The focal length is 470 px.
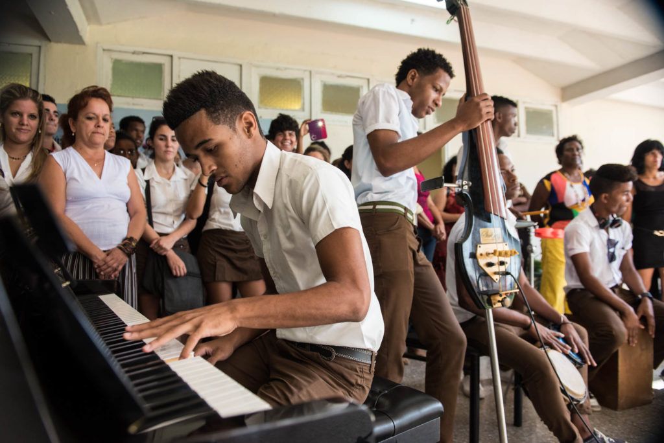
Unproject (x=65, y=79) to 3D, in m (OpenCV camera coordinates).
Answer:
(-3.15, -1.68, 5.60)

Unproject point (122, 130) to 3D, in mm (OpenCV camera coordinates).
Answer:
(-1742, -757, 3943)

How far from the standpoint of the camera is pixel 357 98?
7227 mm

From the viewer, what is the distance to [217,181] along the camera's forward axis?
137 centimetres

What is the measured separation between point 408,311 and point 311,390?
81 cm

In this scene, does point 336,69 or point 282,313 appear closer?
point 282,313

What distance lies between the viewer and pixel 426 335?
212cm

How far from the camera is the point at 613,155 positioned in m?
9.61

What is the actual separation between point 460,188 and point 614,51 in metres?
7.49

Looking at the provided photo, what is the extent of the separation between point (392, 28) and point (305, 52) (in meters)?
1.28

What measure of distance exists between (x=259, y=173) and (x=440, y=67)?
140cm

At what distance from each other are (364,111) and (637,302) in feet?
7.90

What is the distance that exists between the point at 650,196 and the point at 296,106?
444 centimetres

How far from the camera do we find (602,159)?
947cm

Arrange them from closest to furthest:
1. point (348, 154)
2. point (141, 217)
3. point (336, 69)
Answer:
point (141, 217) < point (348, 154) < point (336, 69)

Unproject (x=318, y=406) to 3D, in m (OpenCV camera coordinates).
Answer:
(-0.02, 0.27, 0.70)

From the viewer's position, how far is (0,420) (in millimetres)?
645

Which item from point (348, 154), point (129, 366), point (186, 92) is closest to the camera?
point (129, 366)

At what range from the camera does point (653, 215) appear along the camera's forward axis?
3805 millimetres

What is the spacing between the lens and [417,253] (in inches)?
83.8

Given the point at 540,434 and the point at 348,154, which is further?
the point at 348,154

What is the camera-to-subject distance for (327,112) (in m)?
6.95
